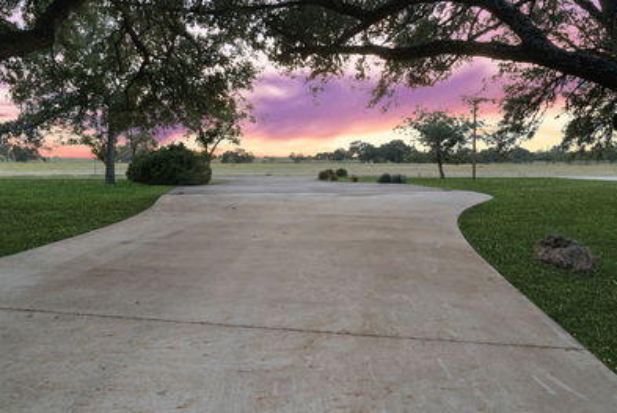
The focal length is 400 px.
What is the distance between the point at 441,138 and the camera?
113ft

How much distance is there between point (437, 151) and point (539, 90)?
2517 centimetres

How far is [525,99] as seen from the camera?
1130 cm

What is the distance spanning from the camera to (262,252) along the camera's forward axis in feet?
18.9

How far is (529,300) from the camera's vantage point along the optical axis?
413 centimetres

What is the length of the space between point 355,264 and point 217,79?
20.7ft

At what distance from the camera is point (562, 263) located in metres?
5.34

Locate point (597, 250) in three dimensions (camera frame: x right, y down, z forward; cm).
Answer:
(449, 65, 657)

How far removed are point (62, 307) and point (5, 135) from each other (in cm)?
1504

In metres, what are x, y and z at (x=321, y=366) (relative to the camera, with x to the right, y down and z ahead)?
(0.07, 1.01, 2.66)

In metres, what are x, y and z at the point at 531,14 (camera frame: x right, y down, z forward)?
(5.34, -4.64, 9.51)

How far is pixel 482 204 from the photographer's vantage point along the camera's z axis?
41.3 ft

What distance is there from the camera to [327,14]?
7.77 meters

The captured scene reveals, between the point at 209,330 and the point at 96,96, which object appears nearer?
the point at 209,330

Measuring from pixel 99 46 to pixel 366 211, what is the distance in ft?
27.6

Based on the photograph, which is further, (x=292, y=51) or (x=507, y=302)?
(x=292, y=51)

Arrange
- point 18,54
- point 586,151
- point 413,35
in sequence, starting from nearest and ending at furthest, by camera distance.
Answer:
point 18,54 < point 413,35 < point 586,151

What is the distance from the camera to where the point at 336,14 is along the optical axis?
773 centimetres

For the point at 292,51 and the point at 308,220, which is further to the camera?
the point at 308,220

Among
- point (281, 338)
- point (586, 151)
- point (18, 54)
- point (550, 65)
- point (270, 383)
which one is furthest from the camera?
point (586, 151)

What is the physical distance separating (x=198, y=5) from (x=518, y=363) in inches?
312

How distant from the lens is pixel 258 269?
16.0 feet

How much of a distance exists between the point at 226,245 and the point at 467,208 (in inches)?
306
